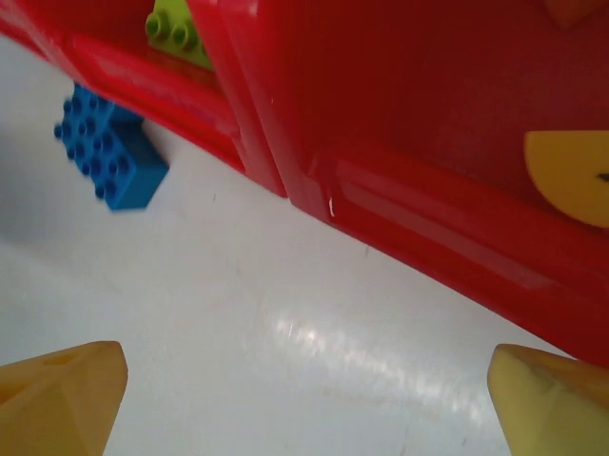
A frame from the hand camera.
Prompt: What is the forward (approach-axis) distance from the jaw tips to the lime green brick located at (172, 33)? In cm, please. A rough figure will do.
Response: 9 centimetres.

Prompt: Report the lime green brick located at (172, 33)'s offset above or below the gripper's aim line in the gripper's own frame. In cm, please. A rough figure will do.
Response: 8 centimetres up.

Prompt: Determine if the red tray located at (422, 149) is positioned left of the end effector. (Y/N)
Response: N.

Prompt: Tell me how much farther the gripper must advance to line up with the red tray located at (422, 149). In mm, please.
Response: 52 millimetres.

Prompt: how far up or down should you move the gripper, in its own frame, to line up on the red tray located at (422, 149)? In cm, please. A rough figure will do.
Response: 4 centimetres up.

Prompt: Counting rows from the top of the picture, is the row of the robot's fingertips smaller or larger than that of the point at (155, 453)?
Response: Smaller.

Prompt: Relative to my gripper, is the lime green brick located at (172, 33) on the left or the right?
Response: Left.

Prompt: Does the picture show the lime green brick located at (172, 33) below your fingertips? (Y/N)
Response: N.

